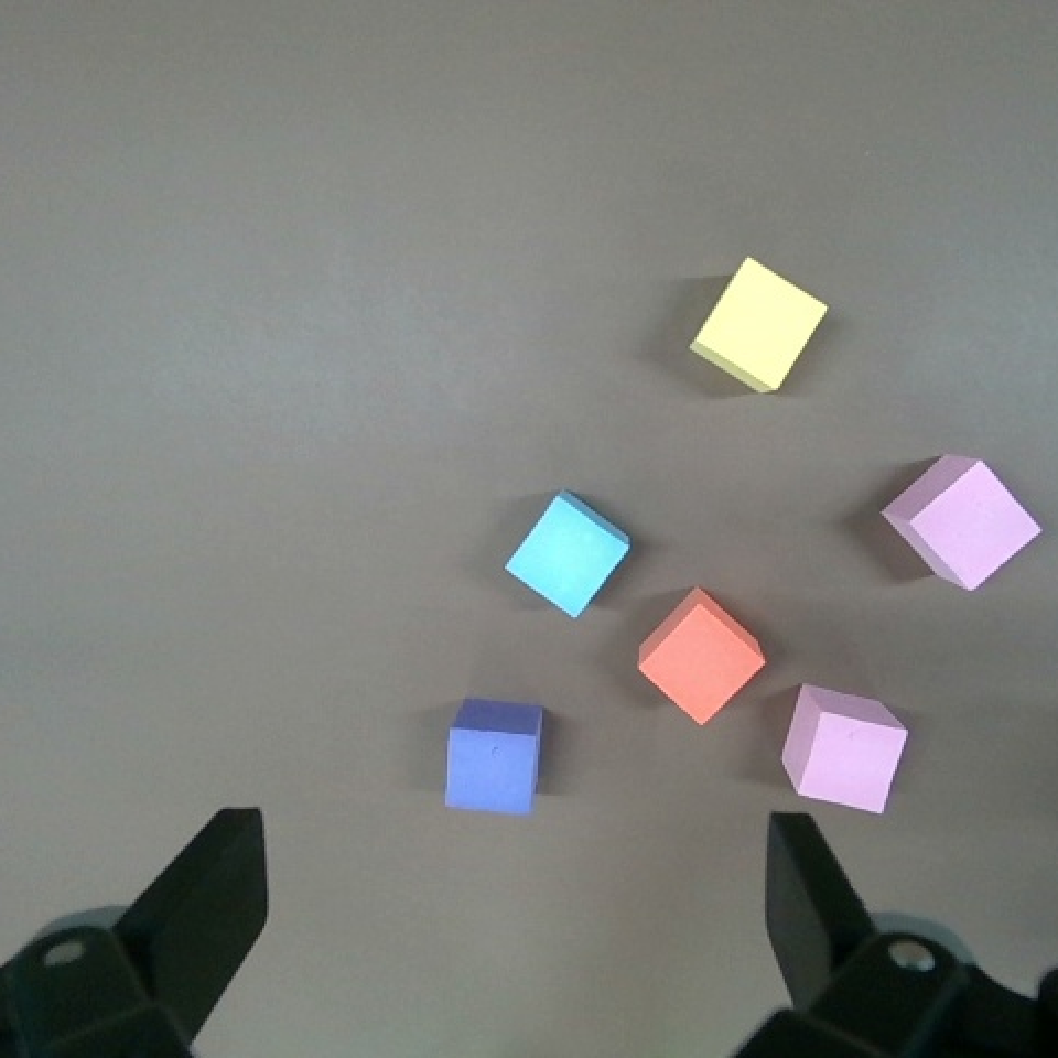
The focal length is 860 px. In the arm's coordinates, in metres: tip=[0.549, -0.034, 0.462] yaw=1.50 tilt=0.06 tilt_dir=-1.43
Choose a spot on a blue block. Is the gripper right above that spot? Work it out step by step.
Blue block: at (574, 549)
Spot straight below the gripper: (590, 570)
Error right in the image ≈ -0.011 m
Error up in the image ≈ 0.013 m
Image right, in the arm's axes = (cos(yaw), sin(yaw)) = (cos(1.50), sin(1.50)) = (0.071, 0.997)
Image up, in the arm's axes = (-sin(yaw), cos(yaw)) = (-0.997, 0.071)
Move = error right × image right + error up × image up = -0.011 × (0.071, 0.997) + 0.013 × (-0.997, 0.071) = (-0.014, -0.010) m
New position = tip + move = (0.549, -0.034) + (-0.014, -0.010) = (0.535, -0.044) m
Length of the move = √((-0.014)² + (-0.010)²) = 0.017 m
Lined up (within 0.02 m)? 0.017 < 0.02, so yes
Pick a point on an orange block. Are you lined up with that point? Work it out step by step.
Orange block: at (702, 655)
Spot straight below the gripper: (590, 570)
Error right in the image ≈ 0.073 m
Error up in the image ≈ -0.059 m
Image right, in the arm's axes = (cos(yaw), sin(yaw)) = (cos(1.50), sin(1.50)) = (0.071, 0.997)
Image up, in the arm's axes = (-sin(yaw), cos(yaw)) = (-0.997, 0.071)
Move = error right × image right + error up × image up = 0.073 × (0.071, 0.997) + (-0.059) × (-0.997, 0.071) = (0.064, 0.069) m
New position = tip + move = (0.549, -0.034) + (0.064, 0.069) = (0.613, 0.035) m
Length of the move = √(0.064² + 0.069²) = 0.094 m
Lined up (within 0.02 m)? 0.094 ≥ 0.02, so no
